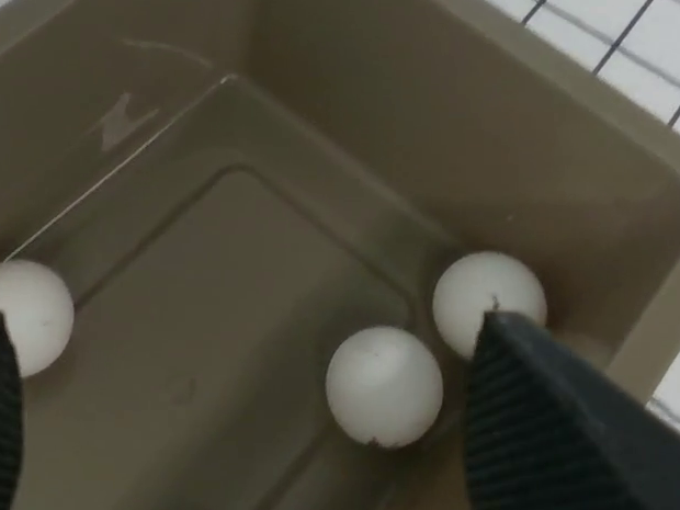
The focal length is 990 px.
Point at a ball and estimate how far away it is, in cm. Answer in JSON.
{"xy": [383, 382], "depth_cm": 33.3}
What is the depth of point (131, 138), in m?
0.407
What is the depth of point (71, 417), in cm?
35.0
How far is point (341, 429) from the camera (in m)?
0.355
